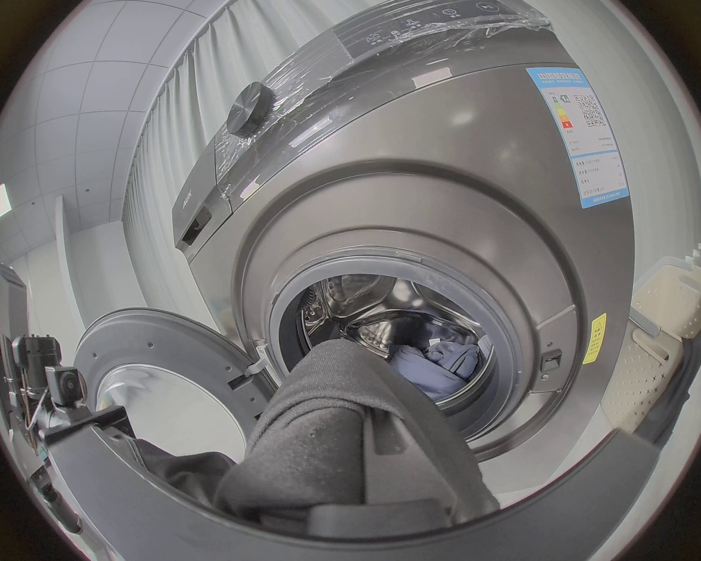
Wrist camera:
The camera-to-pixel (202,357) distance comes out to 230 mm.
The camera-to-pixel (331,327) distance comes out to 544 mm.
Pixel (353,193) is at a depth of 147 mm.
